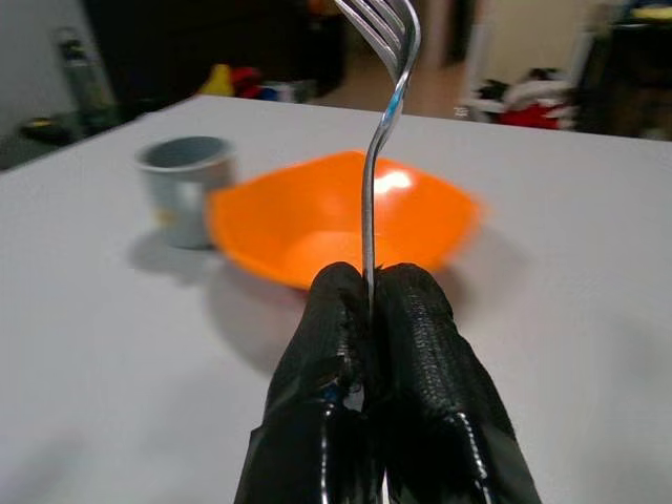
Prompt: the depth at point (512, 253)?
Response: 0.348 m

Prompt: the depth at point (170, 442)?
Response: 0.218 m

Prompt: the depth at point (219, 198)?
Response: 0.317 m

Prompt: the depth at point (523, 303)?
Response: 0.300 m

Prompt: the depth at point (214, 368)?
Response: 0.259 m

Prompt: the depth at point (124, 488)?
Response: 0.200 m

